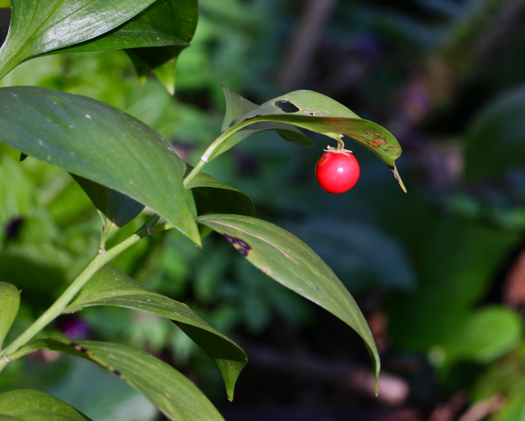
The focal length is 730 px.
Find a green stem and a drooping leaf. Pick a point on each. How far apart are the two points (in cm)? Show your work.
Green stem: at (212, 150), depth ≈ 17.6 cm
Drooping leaf: at (312, 120), depth ≈ 16.2 cm
Difference across the image ≈ 2.4 cm
Depth difference = 17.6 − 16.2 = 1.4 cm
Straight-line distance = √(difference across the image² + depth difference²) = √(2.4² + 1.4²) = 2.8 cm
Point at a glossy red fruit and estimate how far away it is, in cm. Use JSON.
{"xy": [337, 172], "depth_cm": 19.2}
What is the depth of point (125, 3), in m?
0.184
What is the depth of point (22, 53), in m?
0.177
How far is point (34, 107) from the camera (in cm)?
15.3
